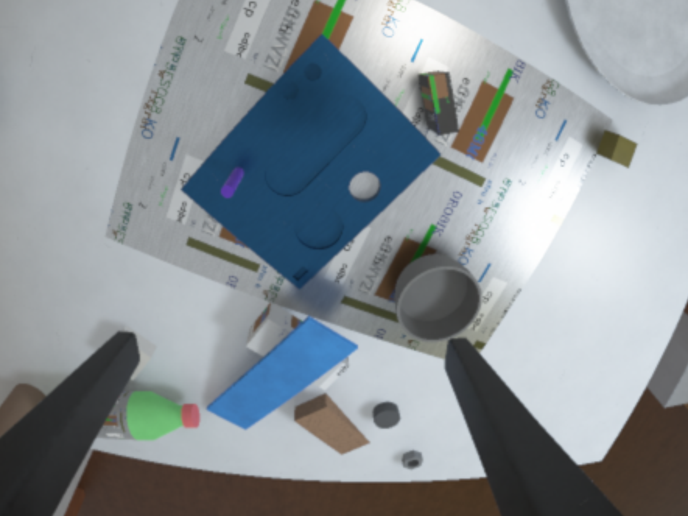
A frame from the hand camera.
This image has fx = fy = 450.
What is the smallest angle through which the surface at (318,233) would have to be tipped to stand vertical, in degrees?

90

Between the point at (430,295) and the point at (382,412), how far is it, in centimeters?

16.4

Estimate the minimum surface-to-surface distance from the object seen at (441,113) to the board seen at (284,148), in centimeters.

0.7

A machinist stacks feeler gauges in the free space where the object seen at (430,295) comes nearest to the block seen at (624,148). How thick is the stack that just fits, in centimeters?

18.6

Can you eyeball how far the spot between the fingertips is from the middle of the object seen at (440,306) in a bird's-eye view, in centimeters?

19.4

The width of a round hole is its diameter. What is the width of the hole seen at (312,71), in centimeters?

1.5

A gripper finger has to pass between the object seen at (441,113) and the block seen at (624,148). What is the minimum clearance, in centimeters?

17.5

